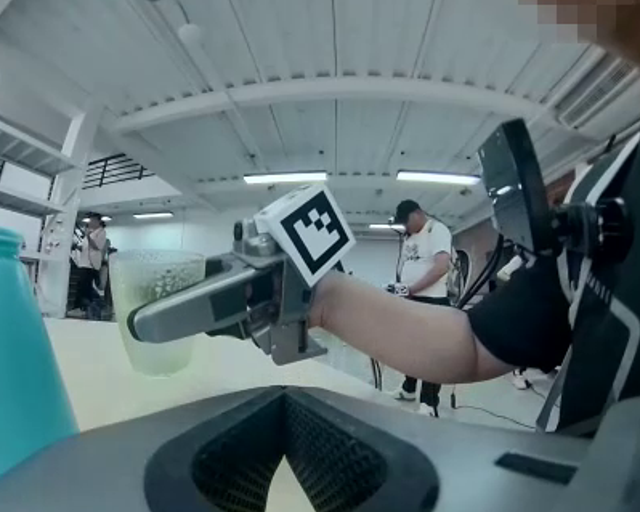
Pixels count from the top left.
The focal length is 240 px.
Taking 2.5 ft as the threshold, is point column 63, row 209 beyond it from the camera?
1. Yes
2. No
1
Distance of point column 368, row 137 from the lens?
1. 17.4 ft
2. 10.2 ft
2
Depth comparison between point column 172, row 74 and point column 61, row 283: which is farther?
1. point column 172, row 74
2. point column 61, row 283
1
Depth reading at point column 116, row 129?
1. 7.2 ft
2. 10.5 ft
1
Estimate the camera's range to point column 462, row 124.
1. 8.8 ft
2. 19.1 ft
1
